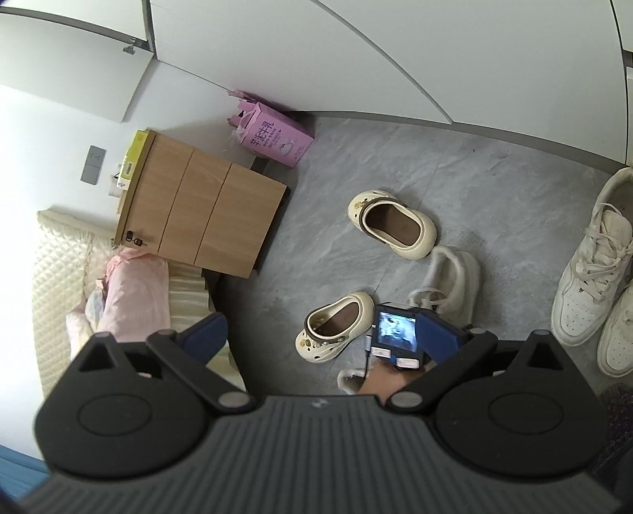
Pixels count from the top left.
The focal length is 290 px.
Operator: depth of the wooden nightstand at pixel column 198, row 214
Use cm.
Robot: Somewhere near 95.5 cm.
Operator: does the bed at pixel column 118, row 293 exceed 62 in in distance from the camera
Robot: no
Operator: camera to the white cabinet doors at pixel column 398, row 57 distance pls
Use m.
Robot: 0.368 m, roughly.
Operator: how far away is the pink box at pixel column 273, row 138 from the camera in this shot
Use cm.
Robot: 105.3 cm.
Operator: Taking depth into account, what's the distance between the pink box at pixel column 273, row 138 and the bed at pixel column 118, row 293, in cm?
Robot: About 80.9 cm.
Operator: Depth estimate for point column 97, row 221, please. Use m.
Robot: Around 1.143 m.
